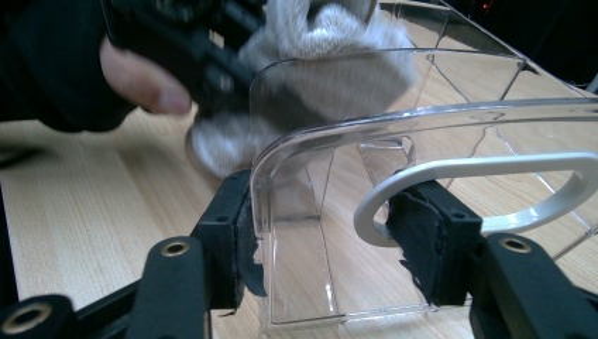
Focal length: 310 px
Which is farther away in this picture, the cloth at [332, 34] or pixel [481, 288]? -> cloth at [332, 34]
